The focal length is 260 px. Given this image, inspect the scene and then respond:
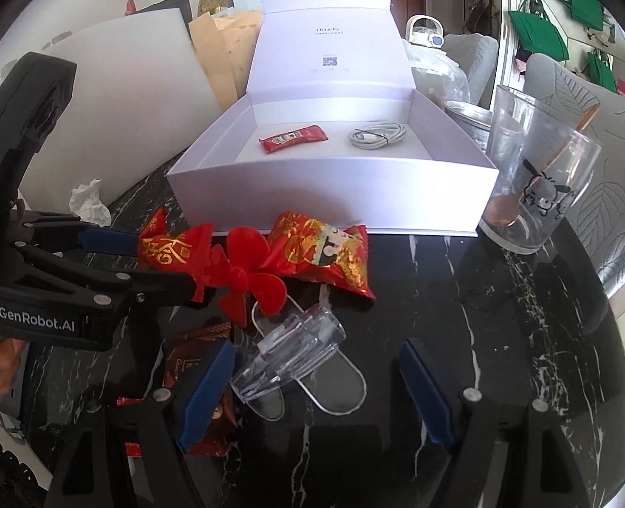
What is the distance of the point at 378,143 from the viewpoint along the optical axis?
25.6 centimetres

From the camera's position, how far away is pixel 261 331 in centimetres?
13.9

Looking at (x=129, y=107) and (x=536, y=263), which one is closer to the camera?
(x=536, y=263)

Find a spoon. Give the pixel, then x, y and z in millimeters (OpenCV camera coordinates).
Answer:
(502, 211), at (133, -32, 147)

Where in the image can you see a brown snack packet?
(194,359)

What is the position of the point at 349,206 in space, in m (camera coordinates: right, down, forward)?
(0.024, -0.031, 0.167)

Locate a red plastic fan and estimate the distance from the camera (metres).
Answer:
(250, 278), 0.132 metres

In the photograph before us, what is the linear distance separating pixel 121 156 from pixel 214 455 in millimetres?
337

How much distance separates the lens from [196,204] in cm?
17.1

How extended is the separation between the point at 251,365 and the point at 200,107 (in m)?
0.38

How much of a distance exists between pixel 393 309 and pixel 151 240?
0.16 metres

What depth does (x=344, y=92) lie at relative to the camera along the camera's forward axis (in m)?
0.29

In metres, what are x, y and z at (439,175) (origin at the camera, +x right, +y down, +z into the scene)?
(0.078, -0.049, 0.142)

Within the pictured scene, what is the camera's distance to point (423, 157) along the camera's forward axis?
24.9 cm

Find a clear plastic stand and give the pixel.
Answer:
(292,350)

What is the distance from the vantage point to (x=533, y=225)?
0.13m

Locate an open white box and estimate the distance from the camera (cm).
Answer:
[330,188], 15.8 cm

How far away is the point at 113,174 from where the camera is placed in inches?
9.80

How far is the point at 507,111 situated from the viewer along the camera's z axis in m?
0.11

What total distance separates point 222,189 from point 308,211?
0.06 metres

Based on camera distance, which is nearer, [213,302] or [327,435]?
[327,435]

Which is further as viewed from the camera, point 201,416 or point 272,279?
point 272,279
